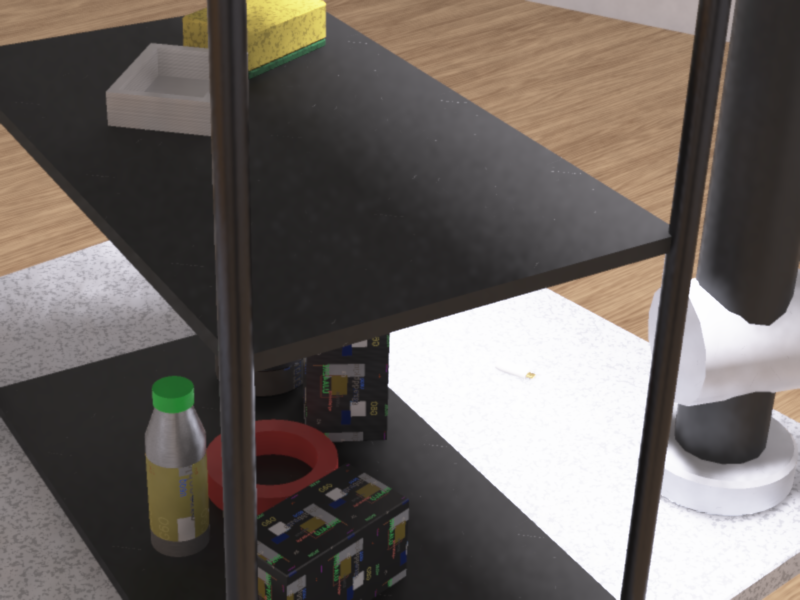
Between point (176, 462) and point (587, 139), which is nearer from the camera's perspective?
point (176, 462)

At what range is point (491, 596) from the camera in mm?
1148

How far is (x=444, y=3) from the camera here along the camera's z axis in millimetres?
4377

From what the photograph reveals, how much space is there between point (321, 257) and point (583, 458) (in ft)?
1.54

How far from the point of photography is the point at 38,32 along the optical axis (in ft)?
13.37

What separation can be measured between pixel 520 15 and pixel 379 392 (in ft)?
10.37

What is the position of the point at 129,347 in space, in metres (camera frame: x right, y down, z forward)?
(-0.257, 0.045, 1.459)

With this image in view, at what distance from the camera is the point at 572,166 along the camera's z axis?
3.488 ft

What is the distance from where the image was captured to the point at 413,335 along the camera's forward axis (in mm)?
1495

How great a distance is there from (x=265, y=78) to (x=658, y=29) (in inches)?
126.63

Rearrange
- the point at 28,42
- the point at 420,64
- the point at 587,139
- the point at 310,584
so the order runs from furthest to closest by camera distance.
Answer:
1. the point at 420,64
2. the point at 587,139
3. the point at 28,42
4. the point at 310,584

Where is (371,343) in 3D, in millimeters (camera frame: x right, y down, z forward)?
(-24, 36, 1268)

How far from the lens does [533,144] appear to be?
1.09m

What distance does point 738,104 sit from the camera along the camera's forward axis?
3.688ft

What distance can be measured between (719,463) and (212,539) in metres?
0.42

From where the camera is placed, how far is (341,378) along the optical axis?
128.3cm

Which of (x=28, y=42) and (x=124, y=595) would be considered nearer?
(x=124, y=595)
